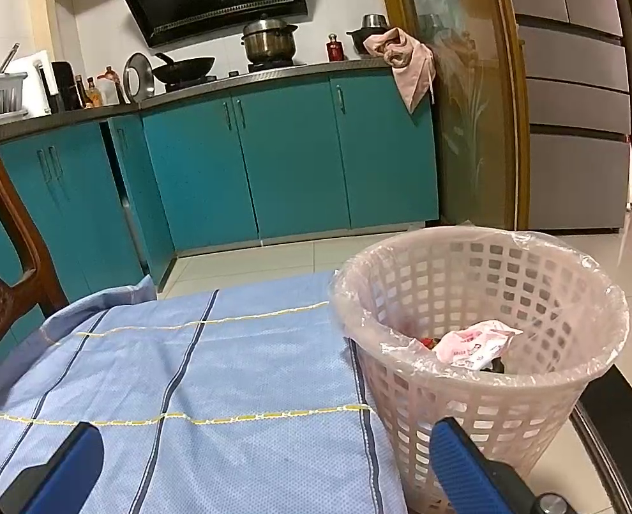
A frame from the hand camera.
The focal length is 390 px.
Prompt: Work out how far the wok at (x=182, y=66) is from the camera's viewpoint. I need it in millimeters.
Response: Around 1622 mm.

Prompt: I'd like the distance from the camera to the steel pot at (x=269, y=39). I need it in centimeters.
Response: Around 161.2 cm.

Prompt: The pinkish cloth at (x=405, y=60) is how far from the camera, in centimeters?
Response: Around 143.6 cm.

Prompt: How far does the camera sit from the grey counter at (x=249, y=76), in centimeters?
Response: Around 151.6 cm.

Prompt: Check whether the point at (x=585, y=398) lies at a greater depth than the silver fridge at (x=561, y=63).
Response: No.

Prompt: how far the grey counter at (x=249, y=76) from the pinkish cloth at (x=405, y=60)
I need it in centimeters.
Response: Around 63.7 cm.

